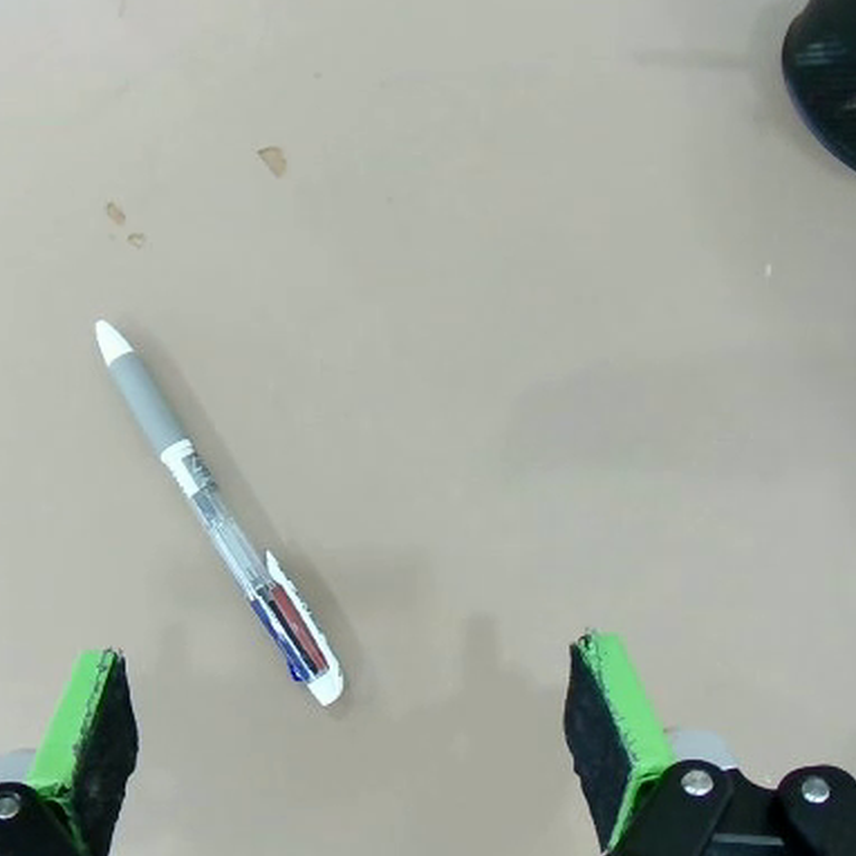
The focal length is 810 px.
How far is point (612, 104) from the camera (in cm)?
24.9
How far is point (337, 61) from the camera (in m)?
0.27
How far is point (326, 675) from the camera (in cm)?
23.5
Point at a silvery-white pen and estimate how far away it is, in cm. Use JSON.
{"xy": [214, 523], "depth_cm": 24.3}
